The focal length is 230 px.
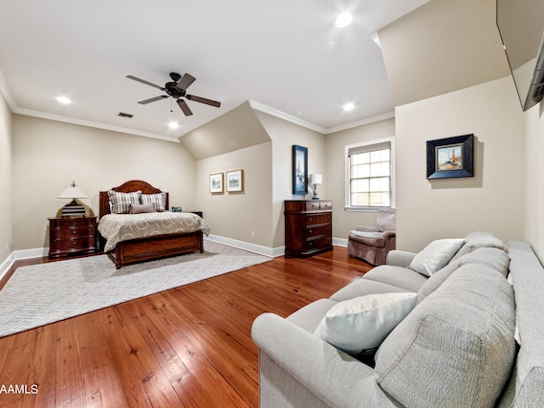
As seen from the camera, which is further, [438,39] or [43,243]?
[43,243]

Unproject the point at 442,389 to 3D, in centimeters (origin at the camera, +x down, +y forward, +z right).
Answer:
(42, 55, 38)

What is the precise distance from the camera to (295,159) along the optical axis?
495cm

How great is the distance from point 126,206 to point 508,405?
5.99 m

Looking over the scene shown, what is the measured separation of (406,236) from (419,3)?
2354 mm

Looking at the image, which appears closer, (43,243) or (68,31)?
(68,31)

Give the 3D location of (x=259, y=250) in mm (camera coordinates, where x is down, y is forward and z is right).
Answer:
(966, 4734, -280)

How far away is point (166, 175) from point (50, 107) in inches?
103

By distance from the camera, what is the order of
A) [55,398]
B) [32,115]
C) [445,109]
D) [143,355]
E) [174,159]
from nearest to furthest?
1. [55,398]
2. [143,355]
3. [445,109]
4. [32,115]
5. [174,159]

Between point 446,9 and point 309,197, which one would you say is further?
point 309,197

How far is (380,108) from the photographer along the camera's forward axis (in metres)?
4.48

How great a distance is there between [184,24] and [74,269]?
3805mm

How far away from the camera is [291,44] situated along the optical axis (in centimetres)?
258

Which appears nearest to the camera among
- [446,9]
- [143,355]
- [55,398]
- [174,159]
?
[55,398]

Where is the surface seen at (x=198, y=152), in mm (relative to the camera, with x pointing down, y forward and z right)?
(-1433, 6276, -2074)

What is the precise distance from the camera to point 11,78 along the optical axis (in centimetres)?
307

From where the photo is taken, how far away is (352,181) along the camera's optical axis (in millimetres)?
5458

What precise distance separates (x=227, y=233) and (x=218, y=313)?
3392mm

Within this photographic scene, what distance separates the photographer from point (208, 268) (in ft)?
12.0

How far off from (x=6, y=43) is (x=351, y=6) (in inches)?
144

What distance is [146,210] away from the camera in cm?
516

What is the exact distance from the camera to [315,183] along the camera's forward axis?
5292mm

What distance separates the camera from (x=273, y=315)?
1045 mm
